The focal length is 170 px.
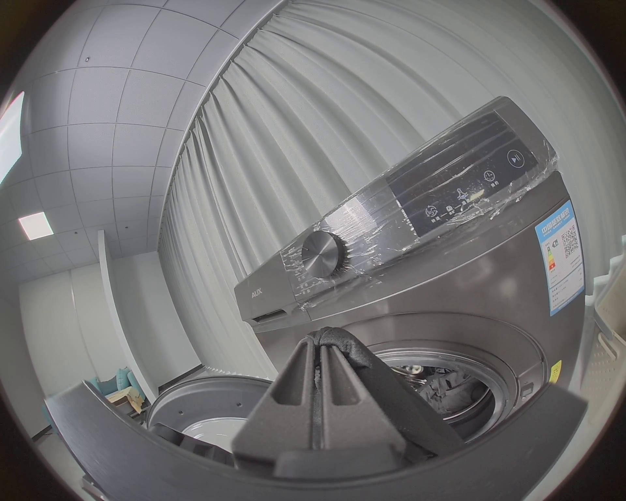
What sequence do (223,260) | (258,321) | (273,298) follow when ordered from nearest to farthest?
(273,298)
(258,321)
(223,260)

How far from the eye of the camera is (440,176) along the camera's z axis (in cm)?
13.5

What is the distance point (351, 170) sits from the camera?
28.15 inches

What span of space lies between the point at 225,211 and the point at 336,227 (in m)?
1.244

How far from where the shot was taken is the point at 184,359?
2.695 metres

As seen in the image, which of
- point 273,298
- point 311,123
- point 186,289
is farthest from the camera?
point 186,289

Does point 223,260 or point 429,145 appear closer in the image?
point 429,145

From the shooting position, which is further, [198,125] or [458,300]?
[198,125]

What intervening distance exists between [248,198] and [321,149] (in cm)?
56.8

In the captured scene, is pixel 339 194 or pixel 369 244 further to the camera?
pixel 339 194

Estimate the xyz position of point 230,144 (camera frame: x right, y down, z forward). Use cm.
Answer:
(-64.4, -80.7, 108.4)

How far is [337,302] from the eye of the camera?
226 millimetres

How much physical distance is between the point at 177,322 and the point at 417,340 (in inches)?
180.17

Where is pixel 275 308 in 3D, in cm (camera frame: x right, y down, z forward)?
(-7.0, 10.6, 29.3)

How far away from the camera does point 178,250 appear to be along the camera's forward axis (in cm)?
220.9

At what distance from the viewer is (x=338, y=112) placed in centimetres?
70.4

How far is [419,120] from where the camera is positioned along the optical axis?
541 mm

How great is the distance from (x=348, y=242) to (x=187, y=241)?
93.05 inches

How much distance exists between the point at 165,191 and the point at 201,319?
6.995ft

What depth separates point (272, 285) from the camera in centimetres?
29.6

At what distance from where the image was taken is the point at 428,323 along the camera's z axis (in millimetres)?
171

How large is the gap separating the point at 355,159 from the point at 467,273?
0.681m

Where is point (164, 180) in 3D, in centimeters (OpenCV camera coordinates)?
(-229.0, -106.3, 195.0)
